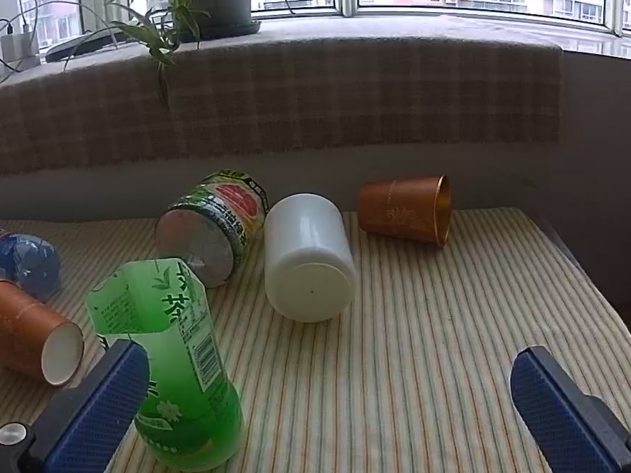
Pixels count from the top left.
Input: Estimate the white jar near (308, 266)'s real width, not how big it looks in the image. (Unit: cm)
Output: Roughly 6.7cm.
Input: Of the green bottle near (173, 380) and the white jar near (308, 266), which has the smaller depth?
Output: That's the green bottle.
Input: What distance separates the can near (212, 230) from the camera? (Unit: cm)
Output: Around 35.7cm.
